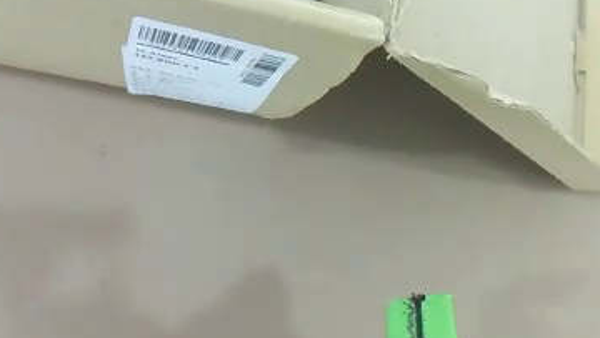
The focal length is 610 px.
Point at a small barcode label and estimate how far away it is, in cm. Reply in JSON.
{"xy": [210, 62], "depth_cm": 18.4}
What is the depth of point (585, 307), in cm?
32.9
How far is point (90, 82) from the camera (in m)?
0.244
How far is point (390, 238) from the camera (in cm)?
28.7
